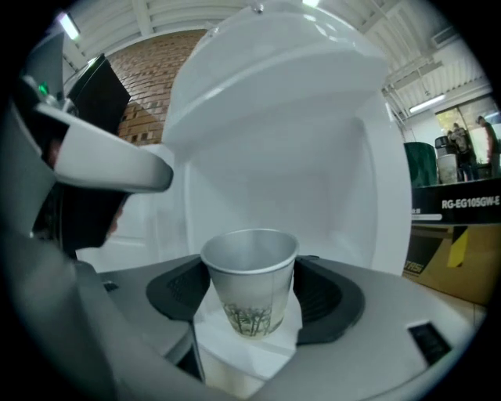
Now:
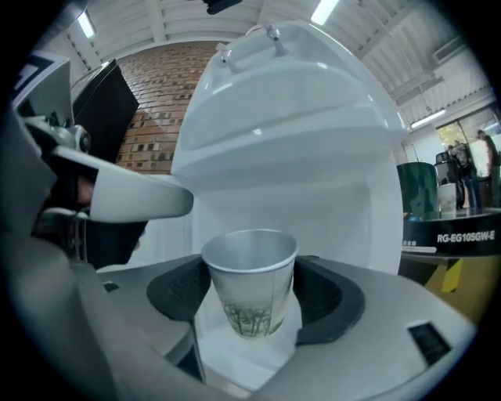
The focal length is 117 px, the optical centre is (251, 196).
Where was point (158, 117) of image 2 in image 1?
[150, 106]
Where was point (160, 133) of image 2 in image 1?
[152, 122]
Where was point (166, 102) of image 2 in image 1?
[157, 92]
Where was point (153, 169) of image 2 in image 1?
hidden
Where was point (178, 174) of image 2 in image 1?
[170, 141]
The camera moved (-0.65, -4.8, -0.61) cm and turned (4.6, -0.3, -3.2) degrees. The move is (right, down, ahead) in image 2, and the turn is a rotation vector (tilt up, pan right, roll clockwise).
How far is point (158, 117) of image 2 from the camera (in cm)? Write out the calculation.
In image 1: (150, 106)
Lens distortion: too large to triangulate
Estimated depth ≈ 55.0 cm
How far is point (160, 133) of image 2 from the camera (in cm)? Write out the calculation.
In image 1: (152, 122)
Lens distortion: too large to triangulate
Estimated depth ≈ 54.6 cm
